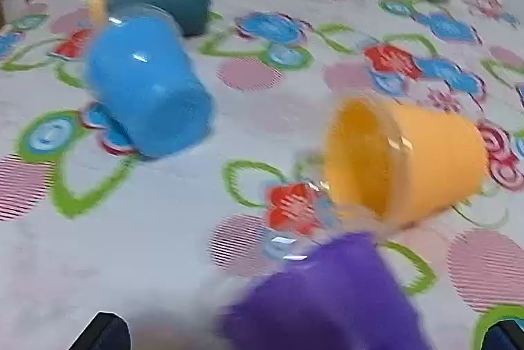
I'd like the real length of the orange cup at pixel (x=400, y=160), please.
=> 9 cm.
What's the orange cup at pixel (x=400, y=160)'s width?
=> 6 cm.
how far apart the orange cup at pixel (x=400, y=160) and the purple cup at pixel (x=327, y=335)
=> 9 cm.
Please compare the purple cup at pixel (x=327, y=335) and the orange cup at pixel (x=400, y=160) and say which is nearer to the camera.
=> The purple cup.
